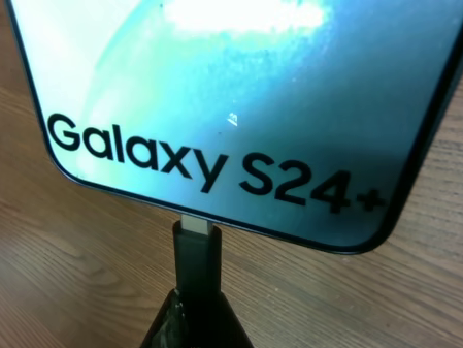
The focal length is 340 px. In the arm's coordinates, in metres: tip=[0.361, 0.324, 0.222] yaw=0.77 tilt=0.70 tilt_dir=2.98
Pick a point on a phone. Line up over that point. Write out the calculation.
Phone: pixel (243, 113)
Where the gripper would land: (320, 251)
Gap right in the image ≈ 0.025 m, after correcting for the viewing angle (in raw pixels, the point is left of the landing spot)
Gap up in the image ≈ 0.041 m
Image right, in the arm's axes = (cos(yaw), sin(yaw)) = (cos(0.77), sin(0.77)) = (0.718, 0.696)
Image up, in the arm's axes = (-sin(yaw), cos(yaw)) = (-0.696, 0.718)
Move = gap right × image right + gap up × image up = 0.025 × (0.718, 0.696) + 0.041 × (-0.696, 0.718) = (-0.011, 0.047) m
New position = tip + move = (0.361, 0.324) + (-0.011, 0.047) = (0.350, 0.371) m
Length of the move = √((-0.011)² + 0.047²) = 0.048 m
Lined up before moving (within 0.02 m)? 0.048 ≥ 0.02, so no
